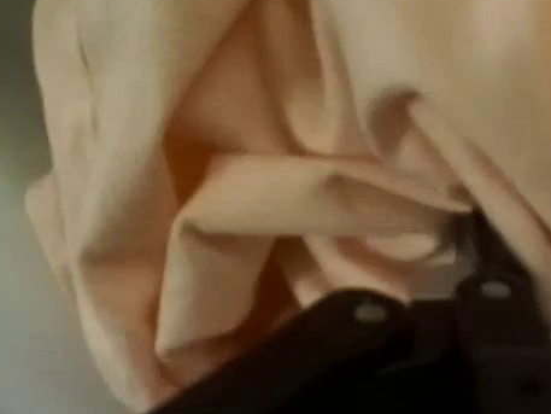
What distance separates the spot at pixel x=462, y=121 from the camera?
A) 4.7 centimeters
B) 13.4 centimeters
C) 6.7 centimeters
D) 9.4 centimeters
B

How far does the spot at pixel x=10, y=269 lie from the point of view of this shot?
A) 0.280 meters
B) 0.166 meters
A

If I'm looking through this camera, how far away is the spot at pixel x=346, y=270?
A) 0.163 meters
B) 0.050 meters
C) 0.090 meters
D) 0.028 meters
A

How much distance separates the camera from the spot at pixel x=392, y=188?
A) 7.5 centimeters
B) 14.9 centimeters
B

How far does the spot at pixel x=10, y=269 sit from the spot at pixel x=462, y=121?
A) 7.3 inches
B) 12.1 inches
A

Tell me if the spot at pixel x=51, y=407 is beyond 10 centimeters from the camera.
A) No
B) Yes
B

